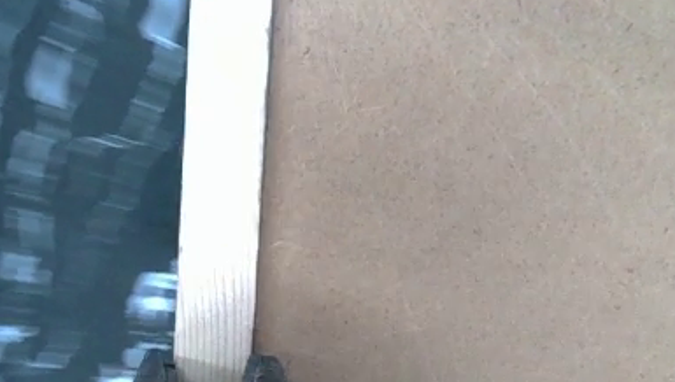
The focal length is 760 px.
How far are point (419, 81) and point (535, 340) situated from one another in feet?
0.20

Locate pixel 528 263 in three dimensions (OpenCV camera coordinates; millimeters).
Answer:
(40, 16, 167)

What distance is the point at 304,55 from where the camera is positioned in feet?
0.52

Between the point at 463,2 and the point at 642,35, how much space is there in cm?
4.2

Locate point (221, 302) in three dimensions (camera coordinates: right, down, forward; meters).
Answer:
(-0.023, 0.022, 0.150)

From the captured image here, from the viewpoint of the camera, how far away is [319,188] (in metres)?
0.16

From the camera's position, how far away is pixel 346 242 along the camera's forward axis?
16.0cm

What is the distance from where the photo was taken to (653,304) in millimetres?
174

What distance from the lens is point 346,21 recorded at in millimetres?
160

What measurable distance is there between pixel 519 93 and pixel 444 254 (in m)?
0.04

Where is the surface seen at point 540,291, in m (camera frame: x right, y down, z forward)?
(0.043, 0.022, 0.167)

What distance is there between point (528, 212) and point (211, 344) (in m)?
0.07

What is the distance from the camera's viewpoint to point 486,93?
0.17 m

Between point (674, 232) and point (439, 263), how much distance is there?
0.182 feet

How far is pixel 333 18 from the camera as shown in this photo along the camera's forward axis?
0.16 meters

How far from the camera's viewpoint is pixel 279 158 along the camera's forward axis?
157 mm

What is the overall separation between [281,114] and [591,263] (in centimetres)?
7.5

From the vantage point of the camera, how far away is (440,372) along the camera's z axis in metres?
0.16
